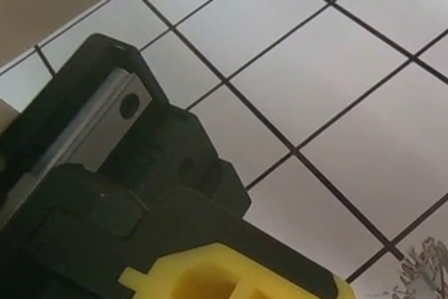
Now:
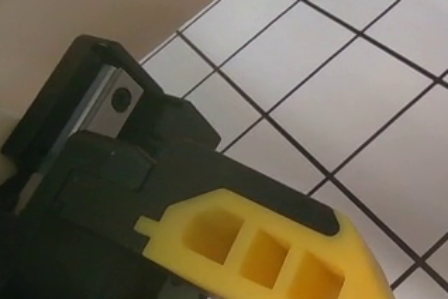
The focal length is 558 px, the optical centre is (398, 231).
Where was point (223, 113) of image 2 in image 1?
[179, 75]
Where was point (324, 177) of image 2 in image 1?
[289, 151]
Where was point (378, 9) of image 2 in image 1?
out of view
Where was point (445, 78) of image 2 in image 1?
[421, 56]
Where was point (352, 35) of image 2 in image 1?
[323, 4]
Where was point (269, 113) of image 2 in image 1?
[230, 79]
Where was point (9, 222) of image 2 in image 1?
moved
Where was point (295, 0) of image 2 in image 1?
out of view
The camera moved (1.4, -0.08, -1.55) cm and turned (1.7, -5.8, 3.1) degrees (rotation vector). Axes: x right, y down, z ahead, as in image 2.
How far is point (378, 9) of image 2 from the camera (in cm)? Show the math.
Same point in image 1: out of view, so can't triangulate
Depth by eye ≈ 45.4 cm
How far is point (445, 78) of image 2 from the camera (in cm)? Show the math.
Same point in image 1: (421, 56)
Lens distortion: small
Without the rotation = (421, 56) rotated by (-1.7, 5.8, -3.1) degrees = (468, 70)
Disparity in x = 468 - 445 = 23 px
Pixels from centre = 468 - 398 = 70 px
Depth = (focal length * move right - pixels from centre * move ahead) / disparity = (558 * 1.4 - 70 * (-1.55)) / 23 = (781.2 - (-108.5)) / 23 = 889.7 / 23 = 38.7 cm
